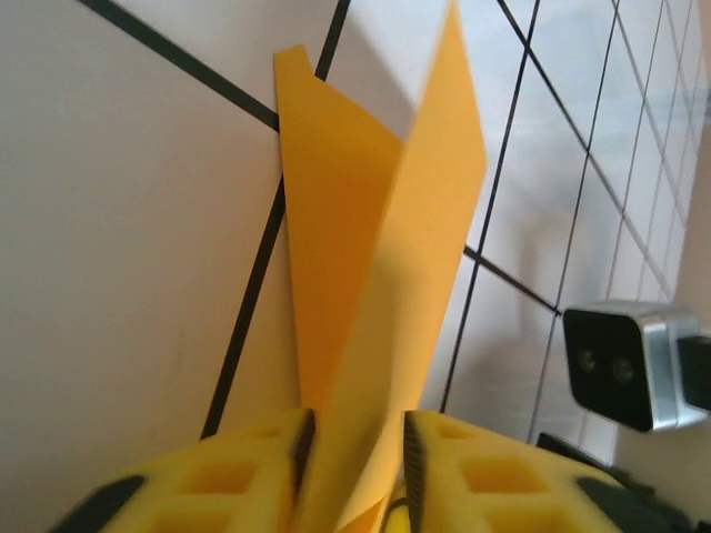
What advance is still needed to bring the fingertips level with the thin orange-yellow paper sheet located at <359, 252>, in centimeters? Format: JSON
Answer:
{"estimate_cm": 4.5}
